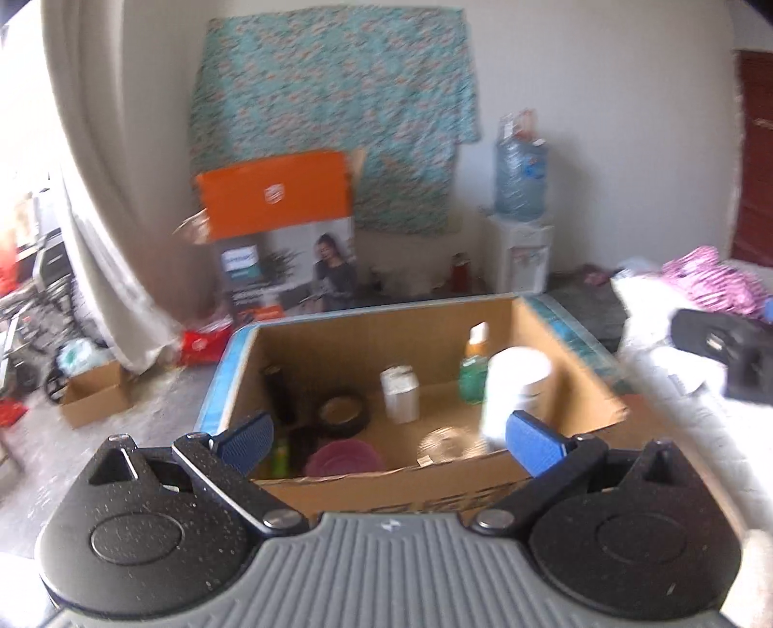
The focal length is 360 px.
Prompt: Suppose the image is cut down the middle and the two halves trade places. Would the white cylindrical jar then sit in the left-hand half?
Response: yes

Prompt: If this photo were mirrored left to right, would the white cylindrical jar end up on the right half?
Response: no

